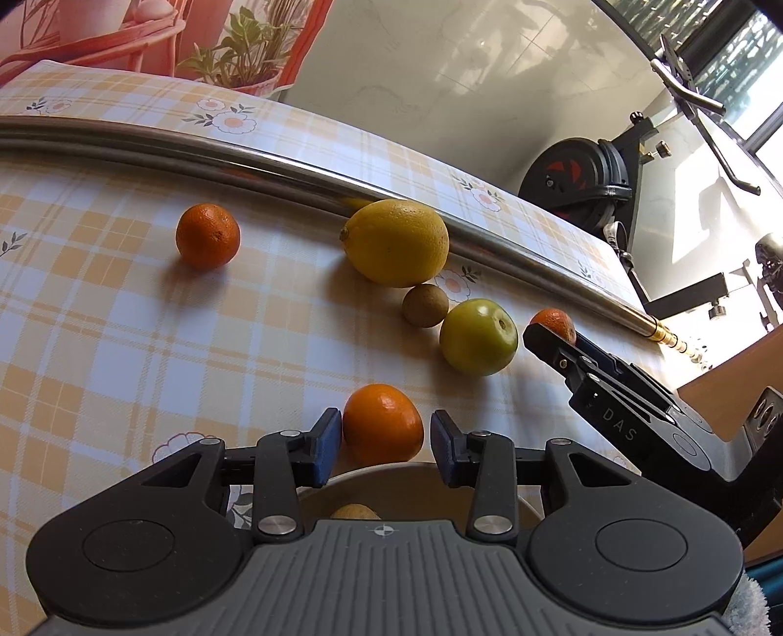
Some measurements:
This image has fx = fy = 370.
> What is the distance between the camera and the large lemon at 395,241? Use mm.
198 millimeters
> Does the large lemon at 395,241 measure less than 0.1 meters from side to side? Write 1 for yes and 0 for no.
1
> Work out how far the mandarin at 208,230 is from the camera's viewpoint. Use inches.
6.3 inches
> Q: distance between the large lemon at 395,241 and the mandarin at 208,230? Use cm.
10.0 centimeters
